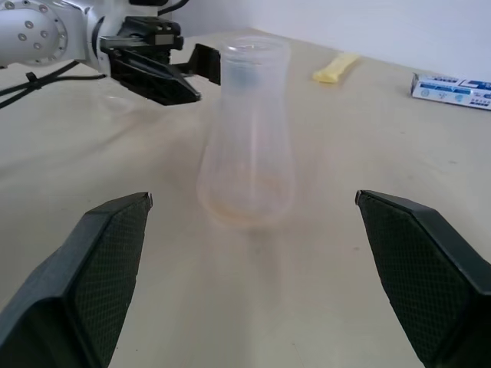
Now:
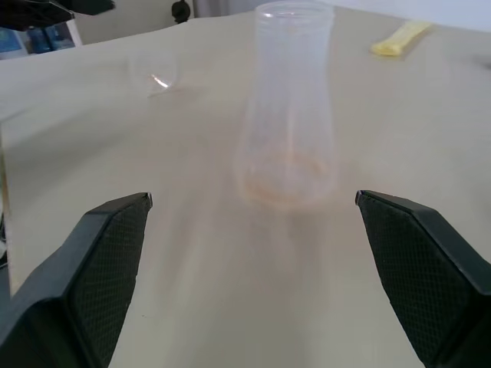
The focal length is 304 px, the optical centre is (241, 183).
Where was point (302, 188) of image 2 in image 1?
[264, 207]
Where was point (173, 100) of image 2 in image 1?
[127, 121]
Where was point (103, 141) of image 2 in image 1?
[53, 164]
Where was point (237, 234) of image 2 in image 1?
[206, 255]
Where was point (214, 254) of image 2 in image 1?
[185, 277]
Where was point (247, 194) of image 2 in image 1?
[212, 215]
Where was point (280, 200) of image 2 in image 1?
[244, 219]
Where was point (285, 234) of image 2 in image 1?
[252, 252]
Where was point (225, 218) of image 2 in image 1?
[193, 240]
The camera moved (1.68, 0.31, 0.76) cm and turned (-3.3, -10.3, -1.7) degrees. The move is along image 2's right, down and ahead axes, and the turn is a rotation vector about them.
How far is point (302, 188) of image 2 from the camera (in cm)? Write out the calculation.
Match in image 1: (264, 207)
Lens distortion: small
With the camera's turn undone = (264, 207) rotated by (3.3, 10.3, 1.7) degrees = (320, 191)
Parallax in x = 320 - 302 = 18 px
Pixels from centre = 320 - 241 = 79 px
Depth = (focal length * move right - pixels from centre * move ahead) / parallax = (304 * 1.68 - 79 * 0.76) / 18 = (510.72 - 60.04) / 18 = 450.68 / 18 = 25.0 cm
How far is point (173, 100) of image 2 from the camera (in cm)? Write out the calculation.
Match in image 1: (127, 121)
Lens distortion: small
With the camera's turn undone = (127, 121) rotated by (3.3, 10.3, 1.7) degrees = (187, 104)
Parallax in x = 187 - 173 = 14 px
Pixels from centre = 187 - 241 = -54 px
Depth = (focal length * move right - pixels from centre * move ahead) / parallax = (304 * 1.68 - (-54) * 0.76) / 14 = (510.72 - (-41.04)) / 14 = 551.76 / 14 = 39.4 cm
